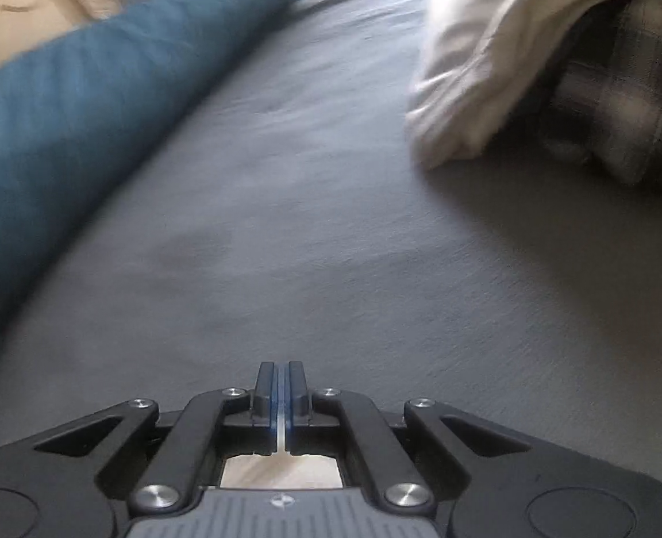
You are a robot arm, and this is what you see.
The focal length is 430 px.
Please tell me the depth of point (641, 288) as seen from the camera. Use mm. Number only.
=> 158
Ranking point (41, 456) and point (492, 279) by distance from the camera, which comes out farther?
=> point (492, 279)
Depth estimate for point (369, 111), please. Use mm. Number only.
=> 356
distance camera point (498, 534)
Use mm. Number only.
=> 47
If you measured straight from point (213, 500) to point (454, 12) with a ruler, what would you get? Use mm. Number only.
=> 282
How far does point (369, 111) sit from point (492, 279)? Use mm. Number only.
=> 215
